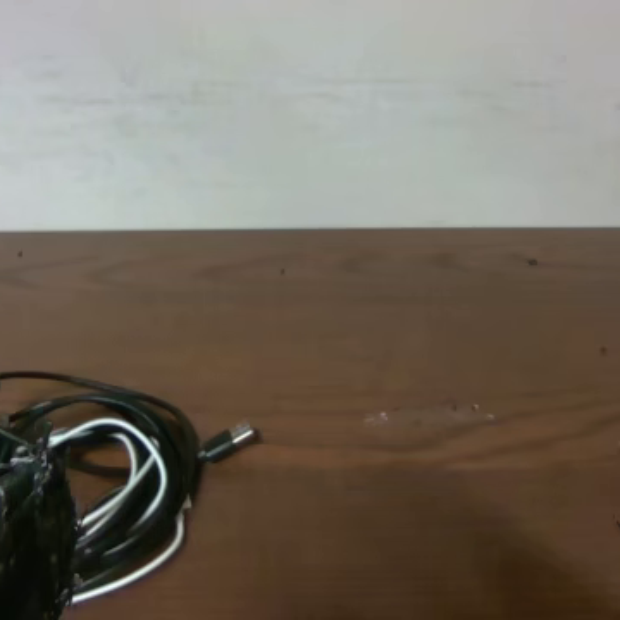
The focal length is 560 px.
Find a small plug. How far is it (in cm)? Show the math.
Position in the image: (236, 438)
Endpoints: (199, 458), (251, 428)
Span in the image = √((251 - 199)² + (458 - 428)²) = 60 px
True span ≈ 3.4 cm
Distance = focal length × true span / span in the image = 560 × 3.4 / 60 = 31.7 cm
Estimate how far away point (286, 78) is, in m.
0.533
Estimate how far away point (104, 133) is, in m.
0.558
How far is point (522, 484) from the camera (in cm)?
30.7
